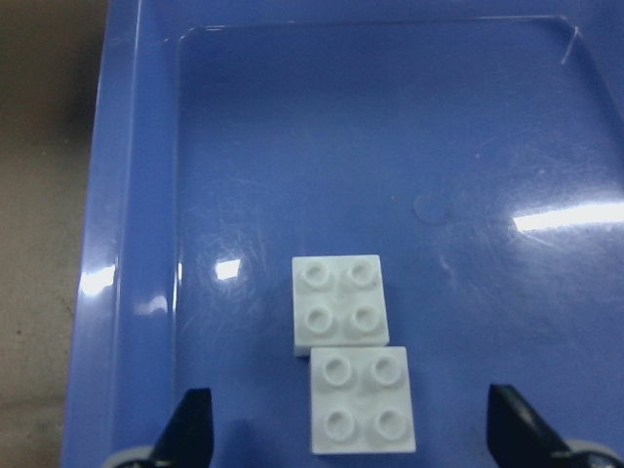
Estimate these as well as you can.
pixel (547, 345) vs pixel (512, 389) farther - Pixel (547, 345).
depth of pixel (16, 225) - 18.3 cm.
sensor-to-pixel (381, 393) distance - 14.3 cm.
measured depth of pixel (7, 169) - 19.4 cm.
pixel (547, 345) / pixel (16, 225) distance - 21.6 cm.
